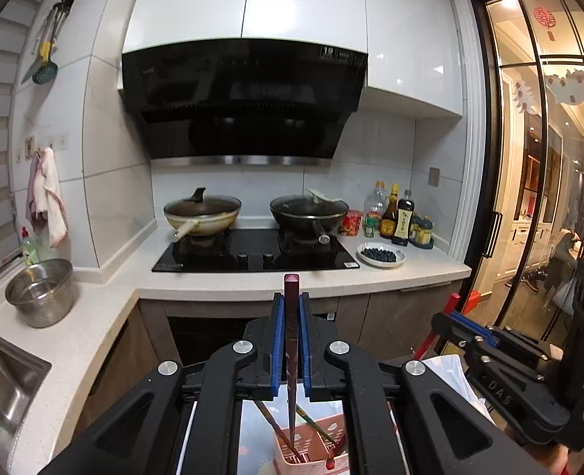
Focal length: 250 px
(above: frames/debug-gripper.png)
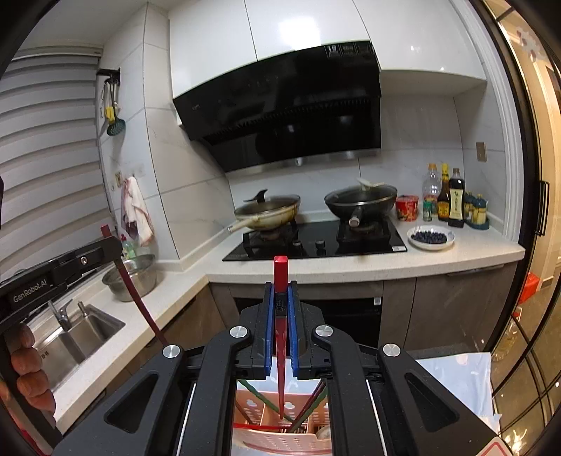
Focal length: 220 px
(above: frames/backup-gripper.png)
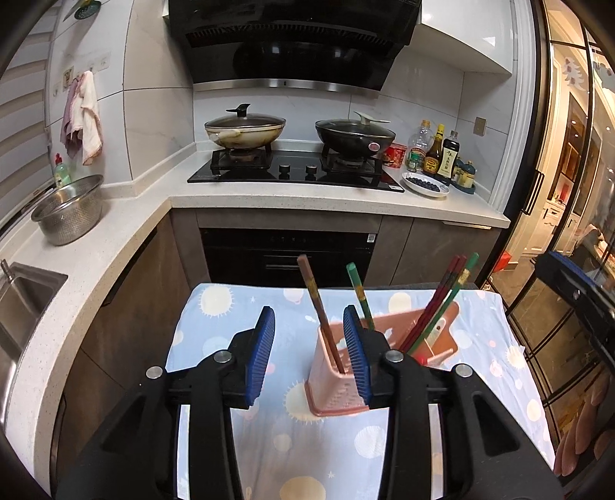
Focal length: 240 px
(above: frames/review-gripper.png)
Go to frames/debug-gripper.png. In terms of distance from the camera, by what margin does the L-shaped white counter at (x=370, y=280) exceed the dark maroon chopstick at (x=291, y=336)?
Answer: Estimated 27.1 in.
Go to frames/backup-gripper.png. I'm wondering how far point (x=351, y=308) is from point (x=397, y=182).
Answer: Approximately 28.9 in.
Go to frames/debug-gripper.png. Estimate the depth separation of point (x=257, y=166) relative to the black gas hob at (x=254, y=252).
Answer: About 8.4 in further away.
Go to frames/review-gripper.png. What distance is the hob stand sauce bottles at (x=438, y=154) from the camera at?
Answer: Somewhere near 36.9 in.
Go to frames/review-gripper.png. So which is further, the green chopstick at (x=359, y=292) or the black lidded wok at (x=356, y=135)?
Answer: The black lidded wok, it's more distant.
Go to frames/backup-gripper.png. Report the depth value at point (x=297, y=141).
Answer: 40.0 in, roughly.
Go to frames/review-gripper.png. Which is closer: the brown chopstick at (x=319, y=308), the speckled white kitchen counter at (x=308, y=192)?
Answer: The brown chopstick is closer.
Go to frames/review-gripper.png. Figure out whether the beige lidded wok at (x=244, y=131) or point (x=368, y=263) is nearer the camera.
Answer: The beige lidded wok at (x=244, y=131) is the nearer one.
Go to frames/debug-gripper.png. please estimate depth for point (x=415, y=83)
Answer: Its depth is about 29.4 in.
